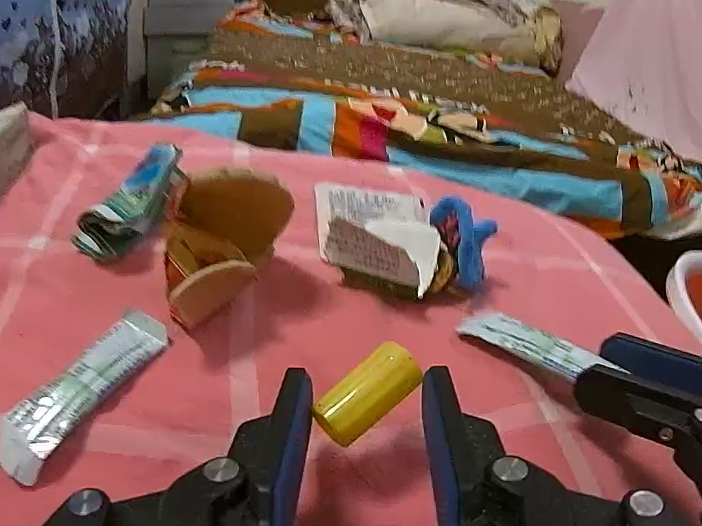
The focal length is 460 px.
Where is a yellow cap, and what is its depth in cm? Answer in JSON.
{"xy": [389, 375], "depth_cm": 11.6}
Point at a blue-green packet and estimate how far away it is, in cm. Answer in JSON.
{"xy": [113, 225], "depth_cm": 17.1}
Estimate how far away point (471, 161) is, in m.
0.601
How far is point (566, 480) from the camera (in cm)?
12.8
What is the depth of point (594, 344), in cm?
19.7
